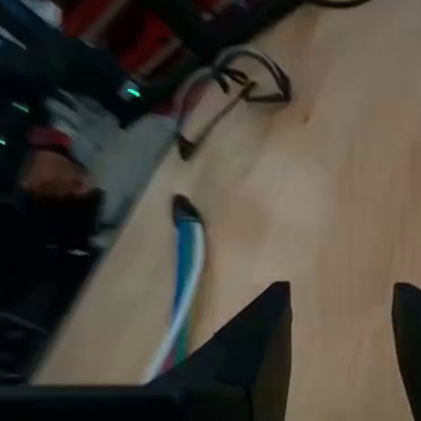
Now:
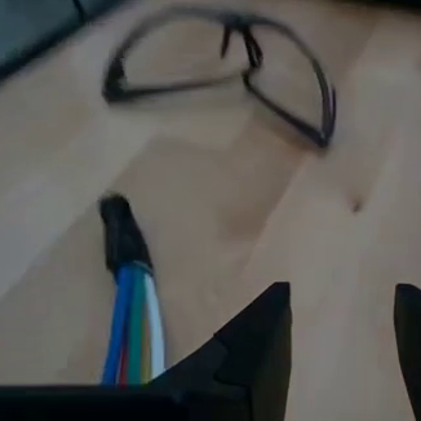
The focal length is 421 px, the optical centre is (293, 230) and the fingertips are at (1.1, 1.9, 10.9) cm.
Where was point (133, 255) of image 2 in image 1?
[187, 215]
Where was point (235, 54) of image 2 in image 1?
[235, 87]
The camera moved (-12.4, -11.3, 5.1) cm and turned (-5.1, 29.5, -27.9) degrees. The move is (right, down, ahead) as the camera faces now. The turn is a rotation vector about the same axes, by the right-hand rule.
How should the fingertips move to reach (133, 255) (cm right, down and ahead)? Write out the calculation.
In image 1: (187, 215)
Lens distortion: small
Corrected for the turn = (187, 215) rotated by (5.1, -29.5, 27.9) degrees = (-60, 38)
Parallax in y = 38 - 255 = -217 px
Pixels from centre = 38 - 230 = -192 px
Depth = (focal length * move down - pixels from centre * move ahead) / parallax = (421 * (-11.3) - (-192) * 5.1) / (-217) = (-4757.3 - (-979.2)) / (-217) = -3778.1 / (-217) = 17.4 cm
Right of the camera = (x - centre x) * depth / focal length = (133 - 293) * 17.4 / 421 = -6.6 cm
Down from the camera = (y - centre y) * depth / focal length = (255 - 230) * 17.4 / 421 = 1.0 cm
From the fingertips = (right, down, depth) - fingertips = (-6.6, 1.0, 17.4) - (1.1, 1.9, 10.9) = (-7.7, -0.9, 6.5) cm
Between the fingers? no
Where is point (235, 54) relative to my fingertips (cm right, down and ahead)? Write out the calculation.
In image 1: (235, 87)
Lens distortion: small
Corrected for the turn = (235, 87) rotated by (5.1, -29.5, 27.9) degrees = (88, -60)
Parallax in x = 88 - 235 = -147 px
Pixels from centre = 88 - 293 = -205 px
Depth = (focal length * move right - pixels from centre * move ahead) / parallax = (421 * (-12.4) - (-205) * 5.1) / (-147) = (-5220.4 - (-1045.5)) / (-147) = -4174.9 / (-147) = 28.4 cm
Right of the camera = (x - centre x) * depth / focal length = (235 - 293) * 28.4 / 421 = -3.9 cm
Down from the camera = (y - centre y) * depth / focal length = (54 - 230) * 28.4 / 421 = -11.9 cm
From the fingertips = (right, down, depth) - fingertips = (-3.9, -11.9, 28.4) - (1.1, 1.9, 10.9) = (-5.0, -13.8, 17.5) cm
Between the fingers? no
